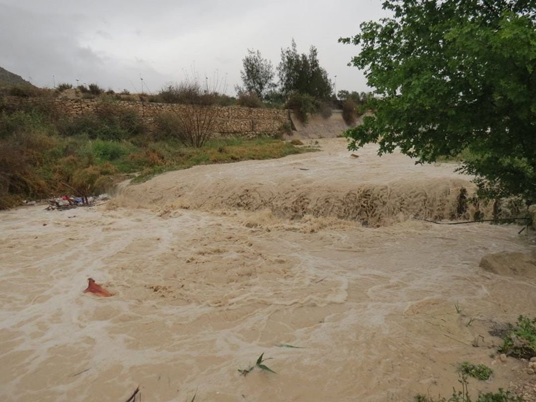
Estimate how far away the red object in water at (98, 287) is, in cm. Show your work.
Endpoints: (87, 286), (113, 294)
Actual span ~ 33.4 cm
Apparent span = sqrt((113 - 87)**2 + (294 - 286)**2) = 27 px
Focal length ~ 360 px
Depth = focal length * actual span / apparent span = 360 * 33.4 / 27 = 445.3 cm
